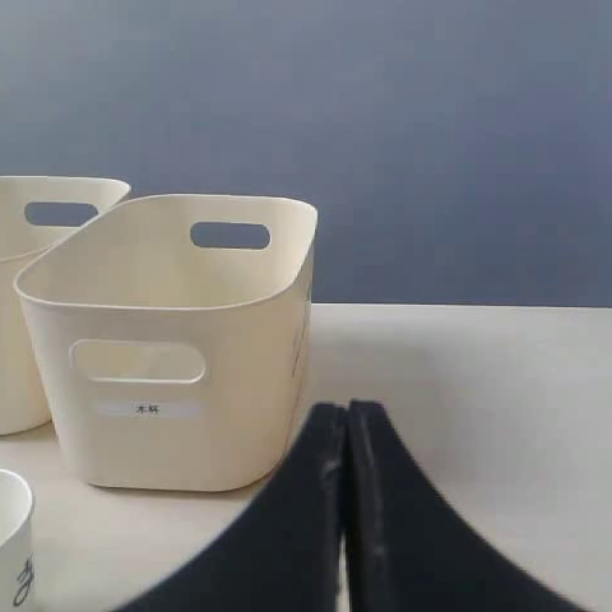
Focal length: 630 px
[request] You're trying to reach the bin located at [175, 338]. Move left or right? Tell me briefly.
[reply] Going by the photo, left.
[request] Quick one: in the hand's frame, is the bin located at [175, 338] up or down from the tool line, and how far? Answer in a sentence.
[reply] It's 8.6 cm down.
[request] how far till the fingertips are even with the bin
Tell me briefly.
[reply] Approx. 22.7 cm.
